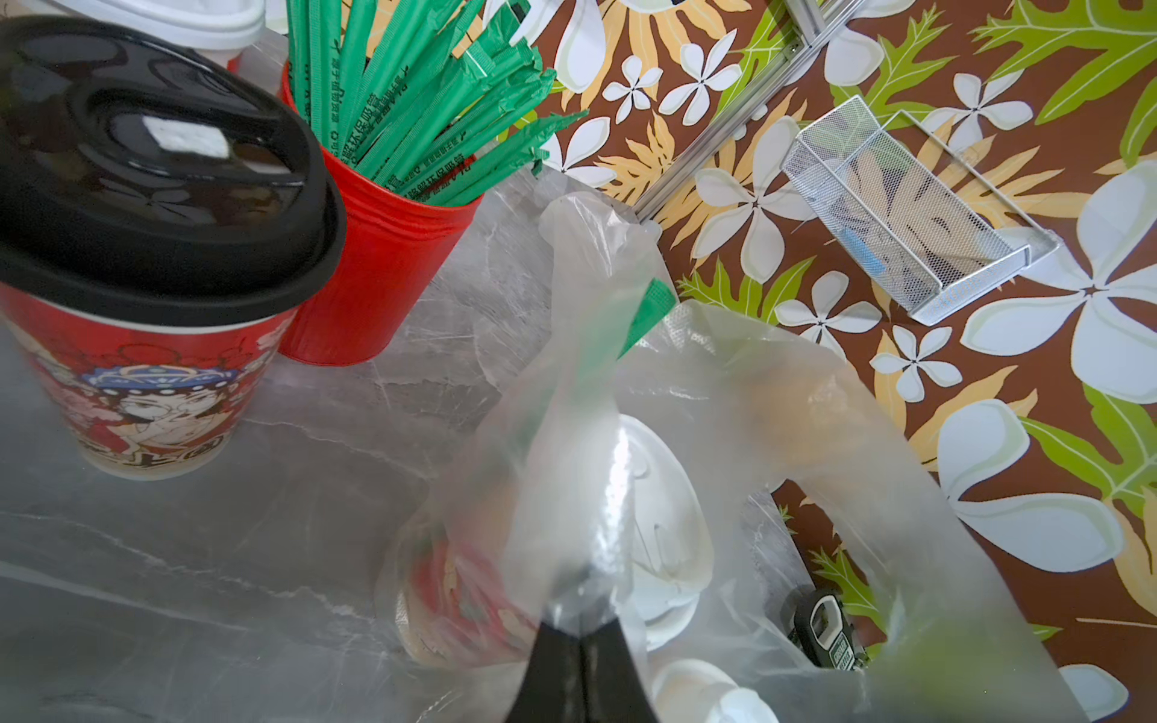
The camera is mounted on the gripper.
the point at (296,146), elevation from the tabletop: 18.4 centimetres.
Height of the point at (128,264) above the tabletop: 17.4 centimetres.
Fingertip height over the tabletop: 20.3 centimetres.
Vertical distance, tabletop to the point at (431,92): 16.6 centimetres.
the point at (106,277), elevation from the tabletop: 16.9 centimetres.
